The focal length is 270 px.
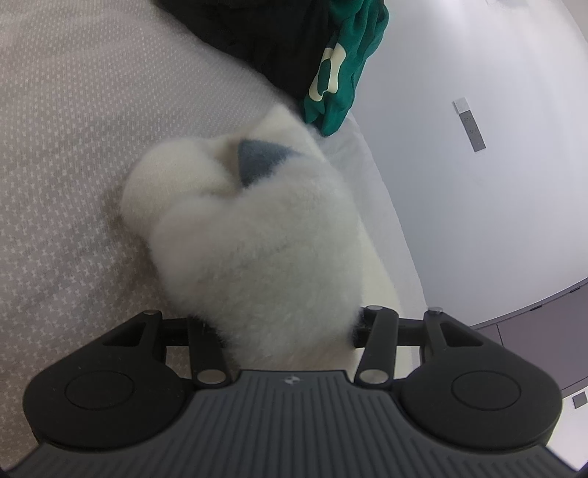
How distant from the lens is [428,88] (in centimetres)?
142.7

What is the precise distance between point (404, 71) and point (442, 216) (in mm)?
982

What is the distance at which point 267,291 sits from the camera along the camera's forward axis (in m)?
0.091

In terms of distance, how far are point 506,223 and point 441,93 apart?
0.962 m

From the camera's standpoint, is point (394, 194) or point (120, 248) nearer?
point (120, 248)

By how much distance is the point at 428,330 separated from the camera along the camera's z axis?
3.19 inches

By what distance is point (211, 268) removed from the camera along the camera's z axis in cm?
8.8

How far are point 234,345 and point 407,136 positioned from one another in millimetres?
1780

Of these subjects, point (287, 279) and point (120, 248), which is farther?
point (120, 248)

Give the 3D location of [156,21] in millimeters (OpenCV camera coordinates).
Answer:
(-155, -230, 205)

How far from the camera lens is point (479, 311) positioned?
5.367 feet

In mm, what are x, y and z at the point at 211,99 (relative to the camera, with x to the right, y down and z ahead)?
(-91, -140, 259)

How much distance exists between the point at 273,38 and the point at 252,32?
29 millimetres

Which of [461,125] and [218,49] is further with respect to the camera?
[461,125]

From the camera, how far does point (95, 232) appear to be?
129 mm

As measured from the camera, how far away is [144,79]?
0.185 meters

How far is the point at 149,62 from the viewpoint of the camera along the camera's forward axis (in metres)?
0.192

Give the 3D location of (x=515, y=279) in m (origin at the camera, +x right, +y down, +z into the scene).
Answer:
(1.581, 0.360, 1.474)

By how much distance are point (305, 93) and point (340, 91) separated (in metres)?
0.056

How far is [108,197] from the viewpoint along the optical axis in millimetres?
142

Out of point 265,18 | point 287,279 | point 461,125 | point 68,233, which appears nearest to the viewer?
point 287,279

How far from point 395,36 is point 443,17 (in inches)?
15.49

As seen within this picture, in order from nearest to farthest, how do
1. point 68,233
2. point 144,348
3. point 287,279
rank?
1. point 144,348
2. point 287,279
3. point 68,233
